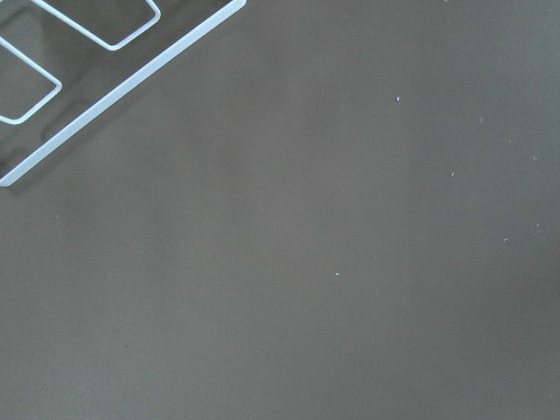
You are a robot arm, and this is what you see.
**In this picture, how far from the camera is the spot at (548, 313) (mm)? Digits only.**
304

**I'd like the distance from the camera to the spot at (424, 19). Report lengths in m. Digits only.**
0.304

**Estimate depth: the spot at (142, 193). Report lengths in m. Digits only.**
0.315

